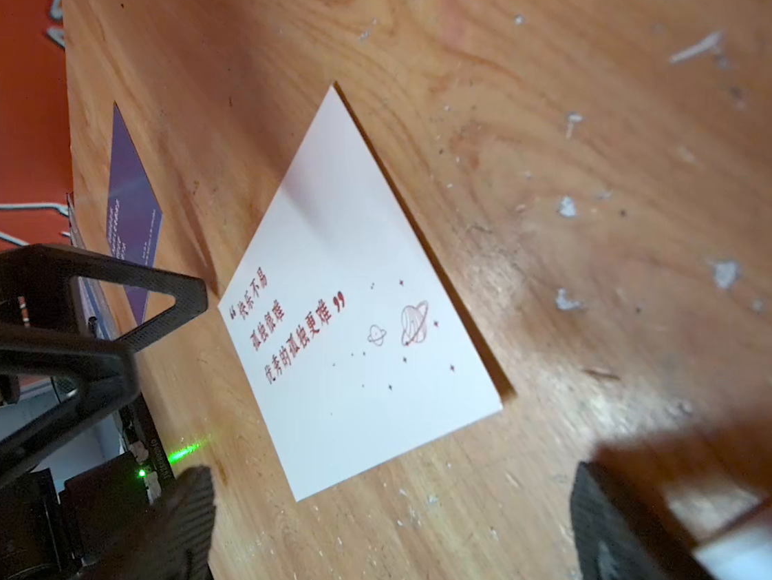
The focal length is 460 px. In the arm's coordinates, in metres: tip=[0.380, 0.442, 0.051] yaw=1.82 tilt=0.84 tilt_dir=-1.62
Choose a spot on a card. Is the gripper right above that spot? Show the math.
Card: at (361, 362)
Where the gripper would land: (492, 425)
Gap right in the picture ≈ -0.052 m
Gap up in the picture ≈ -0.004 m
Picture right, in the arm's axes = (cos(yaw), sin(yaw)) = (cos(1.82), sin(1.82)) = (-0.247, 0.969)
Picture up, in the arm's axes = (-sin(yaw), cos(yaw)) = (-0.969, -0.247)
Move = gap right × picture right + gap up × picture up = -0.052 × (-0.247, 0.969) + (-0.004) × (-0.969, -0.247) = (0.017, -0.049) m
Target = tip + move = (0.380, 0.442) + (0.017, -0.049) = (0.397, 0.393) m
Length of the move = √(0.017² + (-0.049)²) = 0.052 m
Lined up (within 0.02 m)? 0.052 ≥ 0.02, so no
